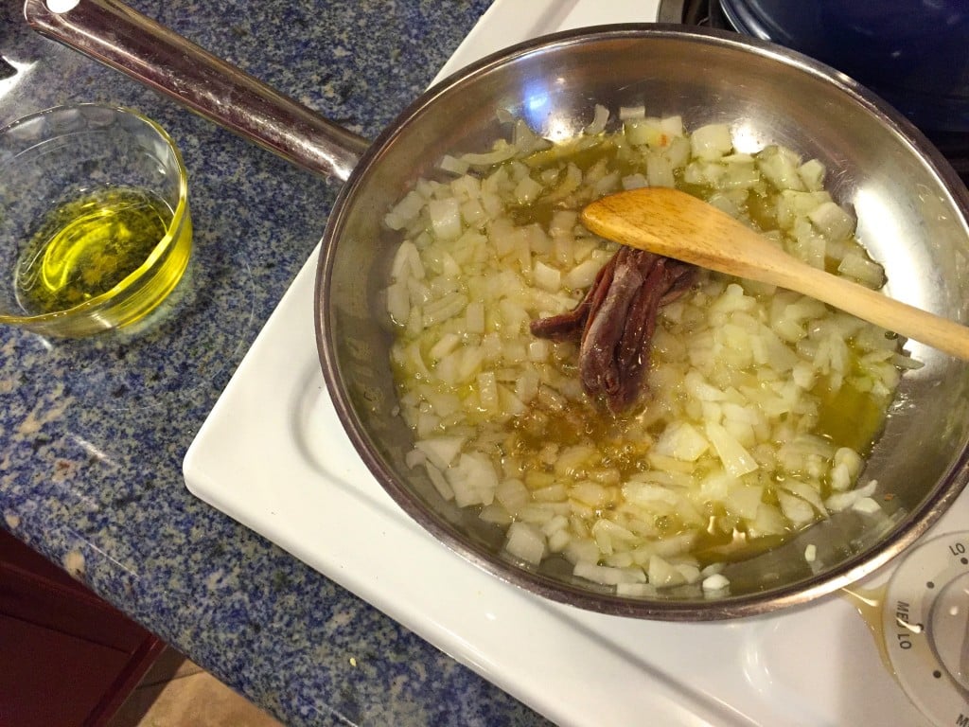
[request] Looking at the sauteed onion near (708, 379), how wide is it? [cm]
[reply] 22
